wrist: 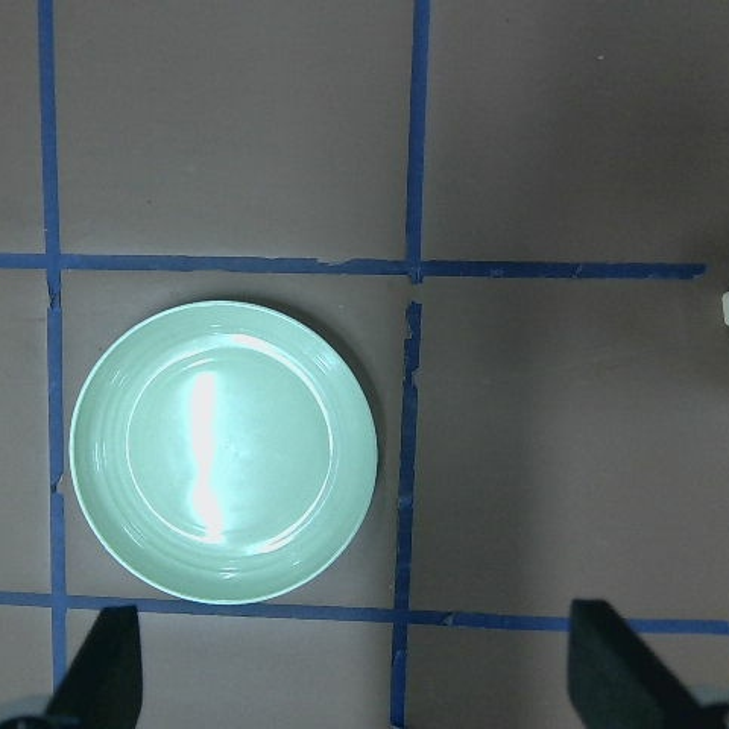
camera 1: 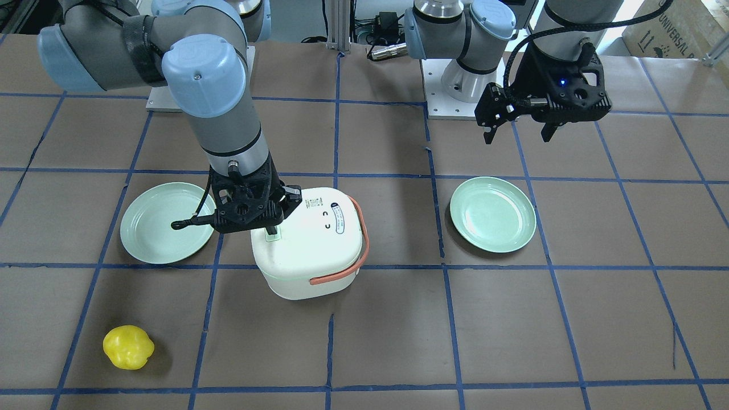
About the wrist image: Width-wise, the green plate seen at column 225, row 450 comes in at 20.9 centimetres.
